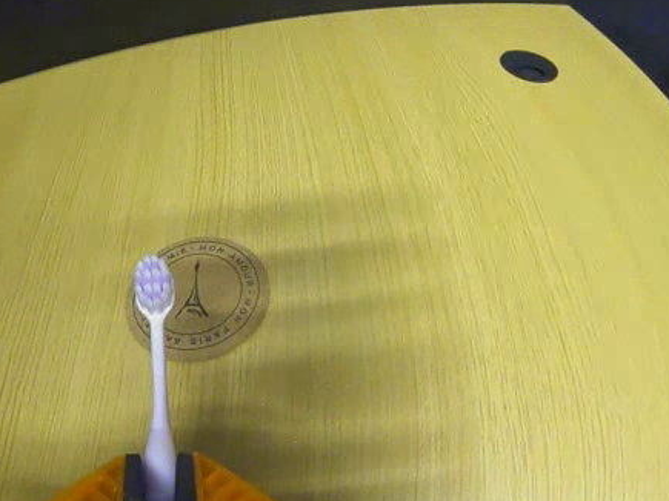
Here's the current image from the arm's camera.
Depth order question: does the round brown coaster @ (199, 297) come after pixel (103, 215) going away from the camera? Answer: No.
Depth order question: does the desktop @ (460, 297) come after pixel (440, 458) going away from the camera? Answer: Yes.
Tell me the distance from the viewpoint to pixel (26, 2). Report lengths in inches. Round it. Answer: 14 inches, roughly.
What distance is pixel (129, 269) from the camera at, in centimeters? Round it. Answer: Somewhere near 32 centimeters.
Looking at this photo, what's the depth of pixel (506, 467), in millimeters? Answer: Somewhere near 232 millimeters.
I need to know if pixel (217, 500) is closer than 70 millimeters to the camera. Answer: No.
